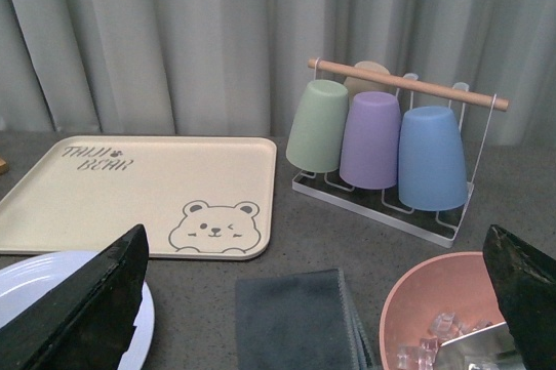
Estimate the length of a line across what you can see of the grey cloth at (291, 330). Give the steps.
Physical size ≈ 12.2 cm
Opposite edges: (236, 335), (362, 324)
Size in the image = √((362 - 236)² + (335 - 324)²) = 126 px
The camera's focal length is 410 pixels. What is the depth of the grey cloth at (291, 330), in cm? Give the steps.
Distance from the camera = focal length · physical size / size in the image = 410 · 12.2 / 126 = 39.7 cm
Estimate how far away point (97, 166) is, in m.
0.661
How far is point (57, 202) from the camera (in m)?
0.582
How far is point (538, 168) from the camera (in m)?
0.646
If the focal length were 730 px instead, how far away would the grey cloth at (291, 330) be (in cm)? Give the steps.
Distance from the camera = focal length · physical size / size in the image = 730 · 12.2 / 126 = 70.7 cm
